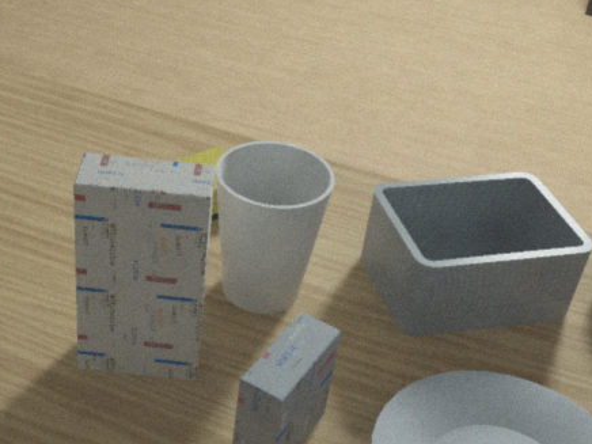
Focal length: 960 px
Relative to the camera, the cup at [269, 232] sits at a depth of 682 mm.
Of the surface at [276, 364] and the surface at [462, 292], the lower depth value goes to the surface at [276, 364].
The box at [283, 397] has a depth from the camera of 567 mm.
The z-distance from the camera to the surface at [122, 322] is 643 mm.
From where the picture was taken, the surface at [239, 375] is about 686 mm away.
